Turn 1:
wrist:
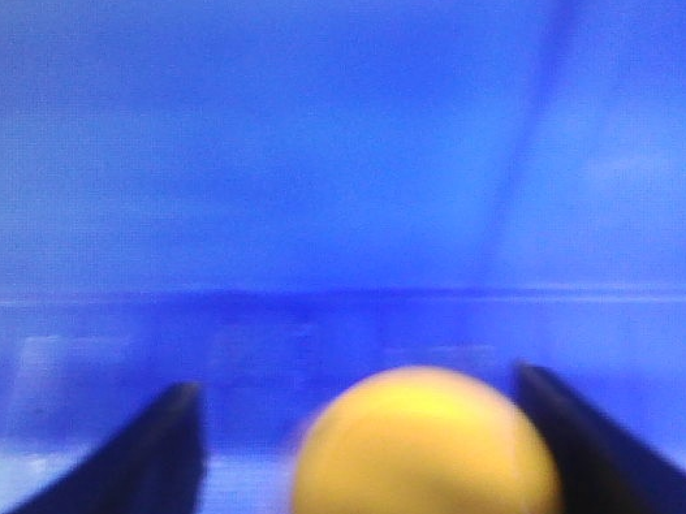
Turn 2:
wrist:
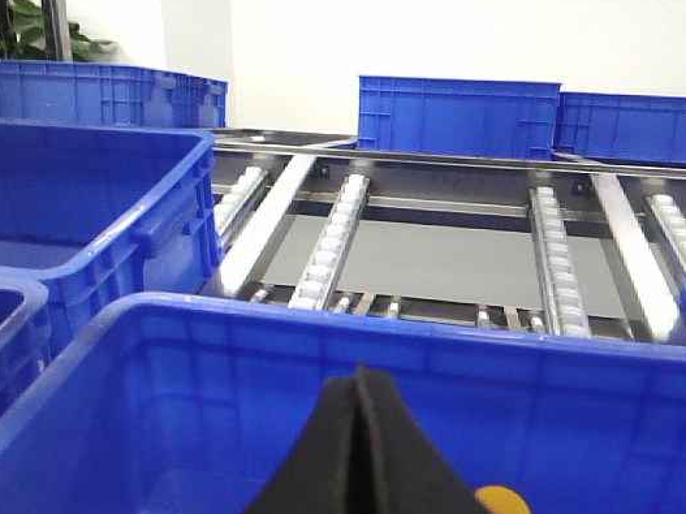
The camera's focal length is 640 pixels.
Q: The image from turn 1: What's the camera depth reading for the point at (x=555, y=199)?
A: roughly 0.126 m
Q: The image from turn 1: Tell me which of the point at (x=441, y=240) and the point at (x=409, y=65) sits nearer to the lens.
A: the point at (x=409, y=65)
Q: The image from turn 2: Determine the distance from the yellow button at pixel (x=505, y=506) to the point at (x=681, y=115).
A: roughly 1.570 m
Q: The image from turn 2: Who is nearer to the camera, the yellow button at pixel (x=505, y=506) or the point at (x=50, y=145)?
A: the yellow button at pixel (x=505, y=506)
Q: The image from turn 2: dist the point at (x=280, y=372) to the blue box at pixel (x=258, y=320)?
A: roughly 0.044 m
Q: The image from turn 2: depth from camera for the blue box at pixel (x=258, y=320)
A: roughly 0.425 m
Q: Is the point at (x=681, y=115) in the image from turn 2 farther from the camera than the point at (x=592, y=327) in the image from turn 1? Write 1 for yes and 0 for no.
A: 1
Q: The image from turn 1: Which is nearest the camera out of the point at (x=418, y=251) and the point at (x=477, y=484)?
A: the point at (x=477, y=484)
